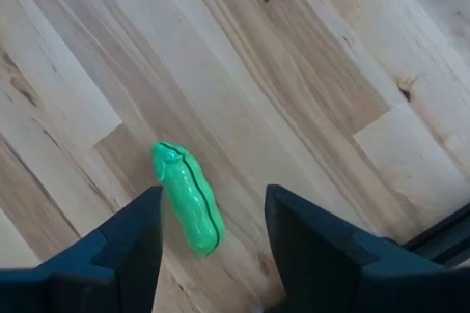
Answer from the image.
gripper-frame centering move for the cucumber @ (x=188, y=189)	left: 0.9 cm; down: 6.0 cm
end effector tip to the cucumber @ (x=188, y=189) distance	13.4 cm
